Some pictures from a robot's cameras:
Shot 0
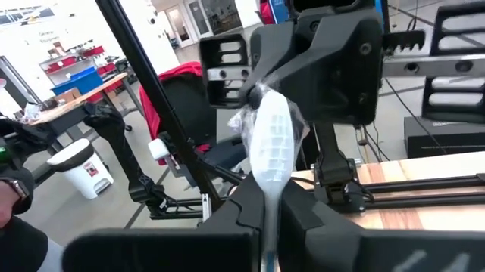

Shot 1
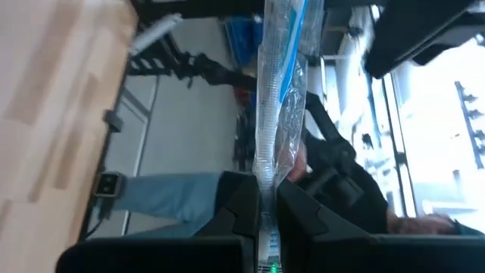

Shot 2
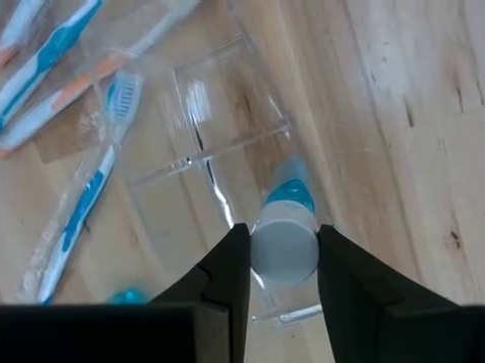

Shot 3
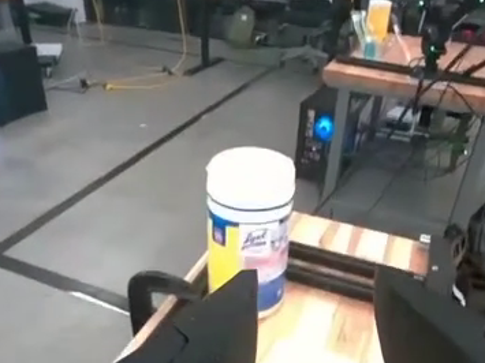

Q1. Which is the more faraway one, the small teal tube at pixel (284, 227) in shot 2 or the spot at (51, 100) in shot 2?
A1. spot at (51, 100) in shot 2

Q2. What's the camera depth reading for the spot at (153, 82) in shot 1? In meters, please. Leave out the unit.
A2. 2.35

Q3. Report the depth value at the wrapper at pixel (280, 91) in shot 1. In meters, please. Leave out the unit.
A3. 0.10

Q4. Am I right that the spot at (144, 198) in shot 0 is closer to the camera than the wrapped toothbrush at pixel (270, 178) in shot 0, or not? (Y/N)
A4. N

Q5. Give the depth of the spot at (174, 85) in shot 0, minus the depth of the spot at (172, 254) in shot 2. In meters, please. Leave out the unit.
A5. 1.55

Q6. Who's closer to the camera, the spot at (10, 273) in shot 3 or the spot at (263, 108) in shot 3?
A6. spot at (10, 273) in shot 3

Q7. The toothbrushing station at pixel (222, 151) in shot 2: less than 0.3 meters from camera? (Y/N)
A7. Y

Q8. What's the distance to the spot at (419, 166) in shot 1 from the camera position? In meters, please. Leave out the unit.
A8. 2.28

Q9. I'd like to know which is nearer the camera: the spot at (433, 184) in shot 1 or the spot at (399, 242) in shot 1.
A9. spot at (399, 242) in shot 1

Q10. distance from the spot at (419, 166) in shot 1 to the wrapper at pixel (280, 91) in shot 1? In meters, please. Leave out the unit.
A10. 2.75

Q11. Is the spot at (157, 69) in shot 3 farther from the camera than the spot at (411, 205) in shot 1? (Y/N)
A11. Y

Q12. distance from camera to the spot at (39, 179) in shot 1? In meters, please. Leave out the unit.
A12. 0.35

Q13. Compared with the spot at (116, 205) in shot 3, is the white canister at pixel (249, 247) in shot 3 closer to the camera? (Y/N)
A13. Y

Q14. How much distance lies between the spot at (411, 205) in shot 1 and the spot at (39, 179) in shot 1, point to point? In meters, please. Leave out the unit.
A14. 2.62

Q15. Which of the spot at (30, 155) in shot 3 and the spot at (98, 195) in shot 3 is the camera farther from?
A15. spot at (30, 155) in shot 3

